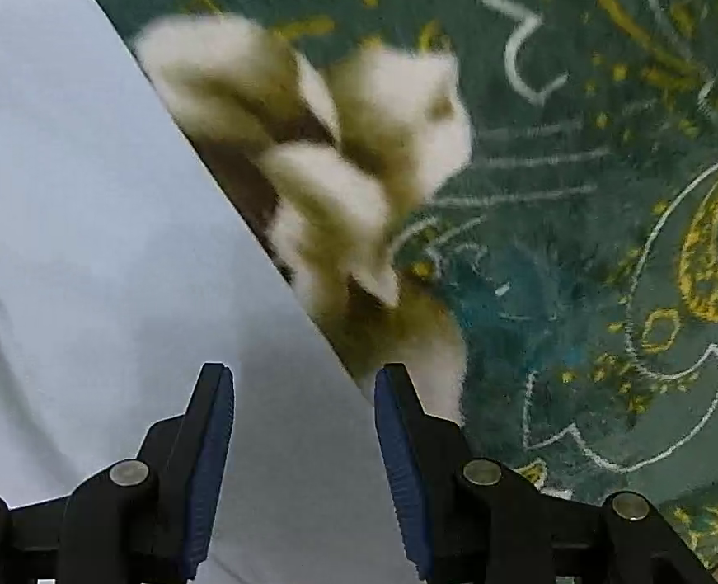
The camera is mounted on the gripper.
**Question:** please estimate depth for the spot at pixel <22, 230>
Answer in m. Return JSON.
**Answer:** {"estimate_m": 0.154}

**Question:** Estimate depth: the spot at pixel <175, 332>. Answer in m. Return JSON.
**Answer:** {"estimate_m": 0.163}

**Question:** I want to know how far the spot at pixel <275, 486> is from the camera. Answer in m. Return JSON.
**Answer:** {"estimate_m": 0.174}

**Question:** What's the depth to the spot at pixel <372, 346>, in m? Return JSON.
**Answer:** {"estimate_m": 0.167}

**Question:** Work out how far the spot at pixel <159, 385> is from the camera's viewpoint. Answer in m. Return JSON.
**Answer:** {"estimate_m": 0.166}

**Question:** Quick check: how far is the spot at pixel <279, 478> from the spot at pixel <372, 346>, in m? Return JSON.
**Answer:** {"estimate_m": 0.060}

